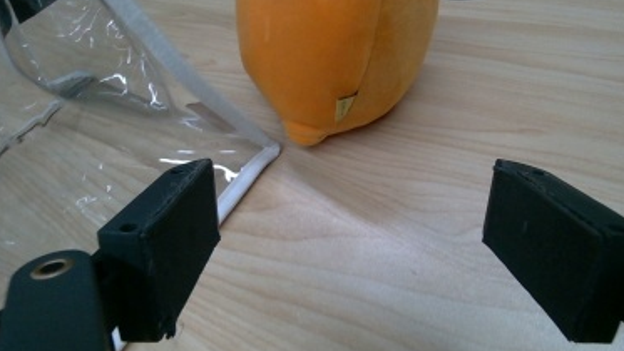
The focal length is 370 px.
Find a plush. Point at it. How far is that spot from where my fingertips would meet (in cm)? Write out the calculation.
Where the fingertips would meet: pixel (350, 189), depth ≈ 11.2 cm
Plush: pixel (337, 22), depth ≈ 15.3 cm
Ahead = object depth - fingertip depth = 15.3 - 11.2 = 4.1 cm
Right of the fingertips ≈ -0.3 cm
Down from the fingertips ≈ -6.8 cm
Total distance = √(ahead² + right² + down²) = √(4.1² + (-0.3)² + (-6.8)²) = 7.9 cm
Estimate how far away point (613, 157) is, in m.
0.184
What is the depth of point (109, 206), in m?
0.240
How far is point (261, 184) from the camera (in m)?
0.224
